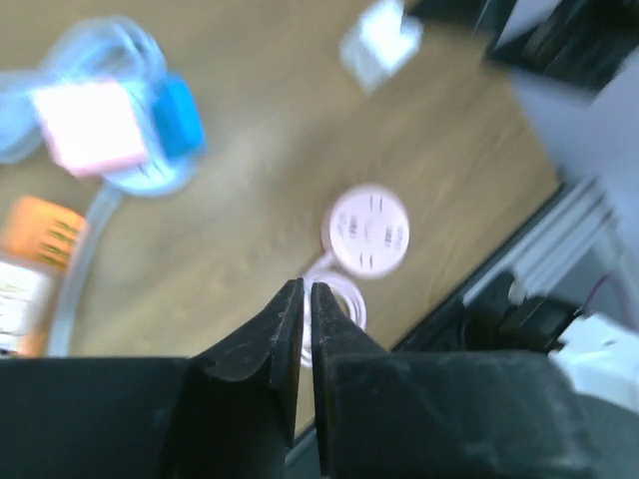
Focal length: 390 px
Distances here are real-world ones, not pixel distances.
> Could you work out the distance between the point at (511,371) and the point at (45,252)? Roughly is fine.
382 millimeters or so.
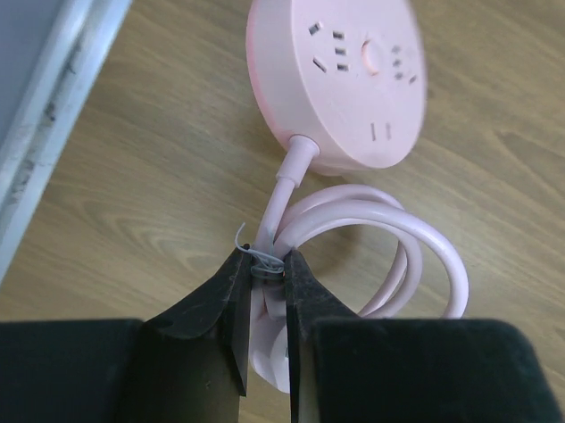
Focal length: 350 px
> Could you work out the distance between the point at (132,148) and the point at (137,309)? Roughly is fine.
106 millimeters or so.
